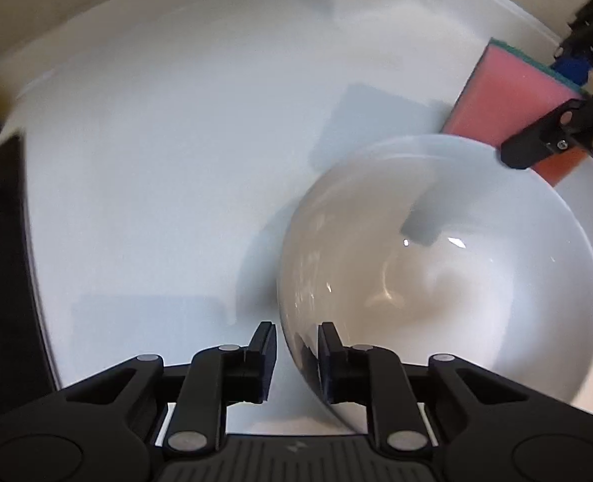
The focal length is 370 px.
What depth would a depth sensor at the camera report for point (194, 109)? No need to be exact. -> 29 cm
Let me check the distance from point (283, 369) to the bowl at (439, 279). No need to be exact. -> 10 cm
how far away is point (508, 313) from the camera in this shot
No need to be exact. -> 17 cm
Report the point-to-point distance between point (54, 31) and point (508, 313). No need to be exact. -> 53 cm
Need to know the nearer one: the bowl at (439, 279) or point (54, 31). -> The bowl at (439, 279)
